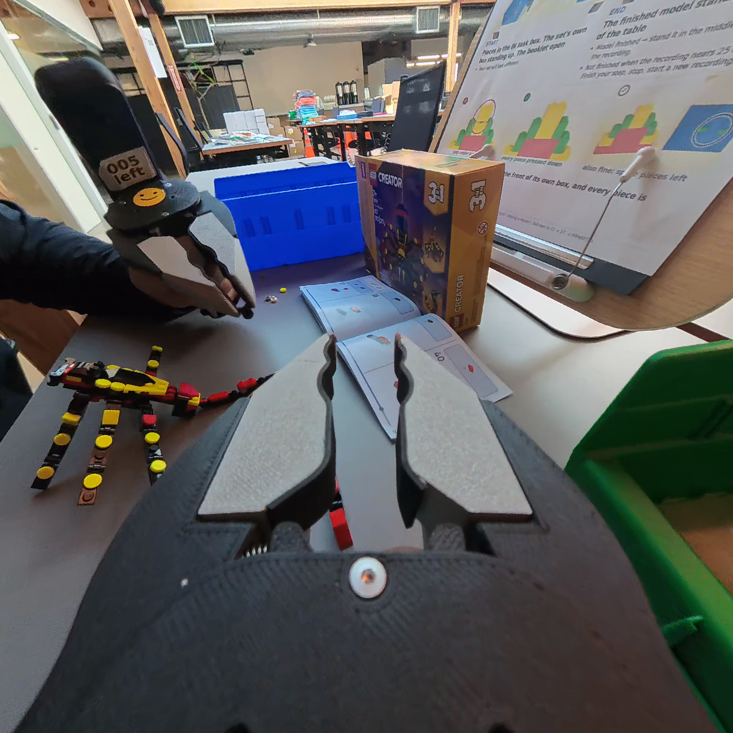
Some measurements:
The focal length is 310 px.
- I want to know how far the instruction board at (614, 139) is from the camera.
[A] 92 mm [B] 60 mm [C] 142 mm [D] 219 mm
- [D] 219 mm
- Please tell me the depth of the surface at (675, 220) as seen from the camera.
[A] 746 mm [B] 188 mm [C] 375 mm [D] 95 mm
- [B] 188 mm
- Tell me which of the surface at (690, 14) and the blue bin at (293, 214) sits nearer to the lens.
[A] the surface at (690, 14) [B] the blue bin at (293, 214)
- [A] the surface at (690, 14)
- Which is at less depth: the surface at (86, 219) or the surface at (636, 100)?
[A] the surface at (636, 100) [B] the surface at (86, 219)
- [A] the surface at (636, 100)
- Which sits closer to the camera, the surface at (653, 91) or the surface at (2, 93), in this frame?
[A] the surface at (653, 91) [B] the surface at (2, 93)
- [A] the surface at (653, 91)
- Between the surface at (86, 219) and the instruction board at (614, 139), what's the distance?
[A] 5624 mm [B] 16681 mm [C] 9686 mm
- [A] 5624 mm
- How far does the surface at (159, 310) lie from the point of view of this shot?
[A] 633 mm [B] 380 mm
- [B] 380 mm
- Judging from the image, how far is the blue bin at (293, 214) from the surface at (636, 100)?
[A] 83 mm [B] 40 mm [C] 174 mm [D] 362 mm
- [D] 362 mm
